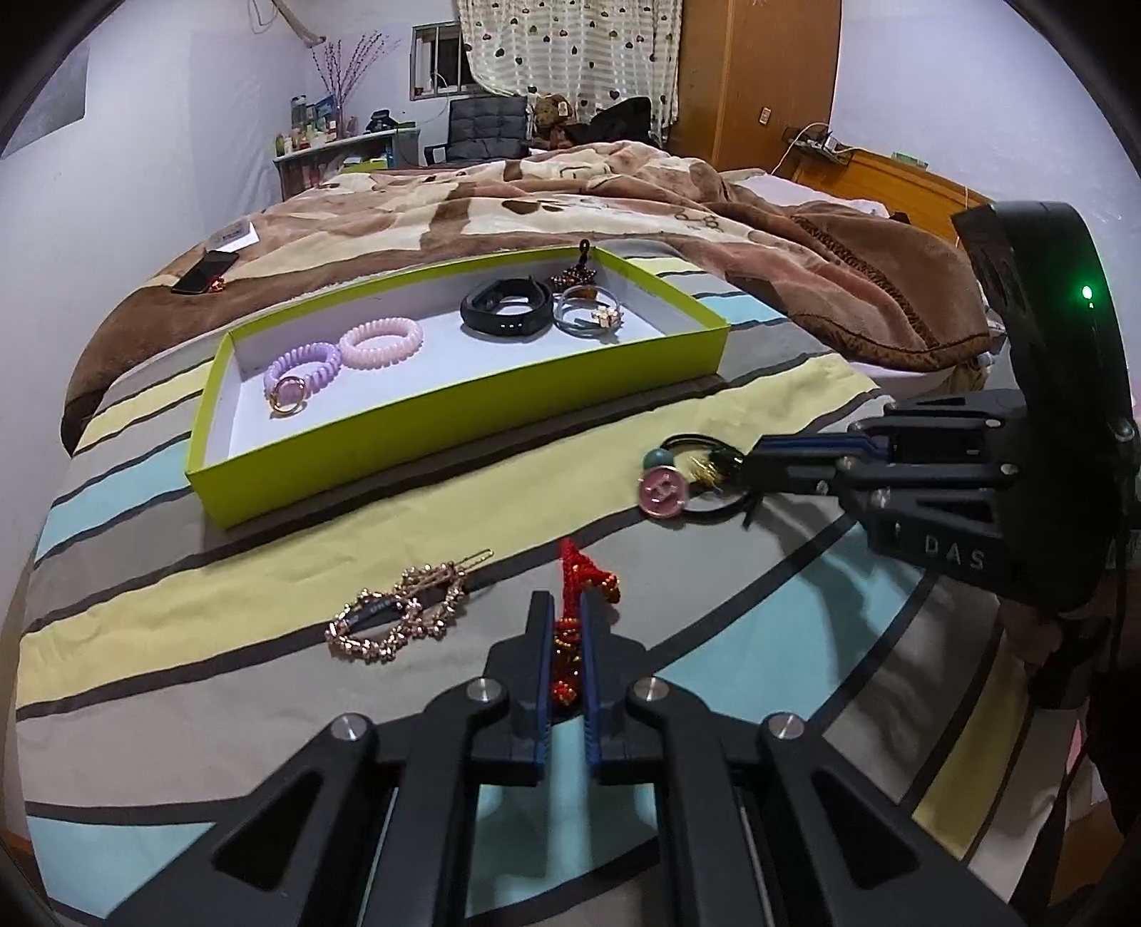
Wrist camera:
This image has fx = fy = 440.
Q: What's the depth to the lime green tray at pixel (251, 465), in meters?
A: 0.136 m
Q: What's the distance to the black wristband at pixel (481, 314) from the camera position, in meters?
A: 0.245 m
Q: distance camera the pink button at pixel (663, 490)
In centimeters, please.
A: 16.7 cm
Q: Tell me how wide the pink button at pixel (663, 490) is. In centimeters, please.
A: 2.0 cm
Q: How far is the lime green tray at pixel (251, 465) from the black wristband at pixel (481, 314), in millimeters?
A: 161 mm
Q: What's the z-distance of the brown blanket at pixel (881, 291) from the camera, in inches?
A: 22.0 in
